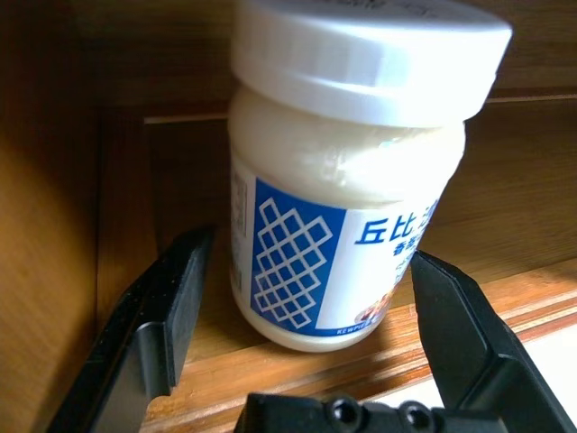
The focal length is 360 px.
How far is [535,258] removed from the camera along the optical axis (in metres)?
0.16

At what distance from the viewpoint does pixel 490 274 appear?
6.02 inches

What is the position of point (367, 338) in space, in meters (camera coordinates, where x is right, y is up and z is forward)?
(0.025, -0.039, 0.114)

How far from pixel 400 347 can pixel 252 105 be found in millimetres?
88

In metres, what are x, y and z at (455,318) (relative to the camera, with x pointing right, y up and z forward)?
(0.041, -0.025, 0.086)

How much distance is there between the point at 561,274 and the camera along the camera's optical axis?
15.6 cm

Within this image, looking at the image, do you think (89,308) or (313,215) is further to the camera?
(89,308)

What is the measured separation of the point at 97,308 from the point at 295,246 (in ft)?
0.25

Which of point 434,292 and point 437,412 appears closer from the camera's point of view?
point 437,412

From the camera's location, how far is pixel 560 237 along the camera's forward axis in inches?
6.88

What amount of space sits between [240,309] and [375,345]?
0.05m

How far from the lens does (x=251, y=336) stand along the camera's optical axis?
0.12m

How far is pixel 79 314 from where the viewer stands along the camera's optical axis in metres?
0.10

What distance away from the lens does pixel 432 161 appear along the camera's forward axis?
7.3cm

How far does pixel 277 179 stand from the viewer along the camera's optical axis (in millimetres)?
75

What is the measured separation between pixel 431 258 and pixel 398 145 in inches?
1.87

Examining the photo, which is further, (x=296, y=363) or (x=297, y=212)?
(x=296, y=363)

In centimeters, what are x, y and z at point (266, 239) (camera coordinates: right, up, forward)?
(-0.5, -0.5, 8.9)

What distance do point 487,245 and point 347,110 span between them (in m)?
0.14

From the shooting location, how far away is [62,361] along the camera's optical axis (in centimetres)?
8.8

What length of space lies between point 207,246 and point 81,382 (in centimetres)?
4.9
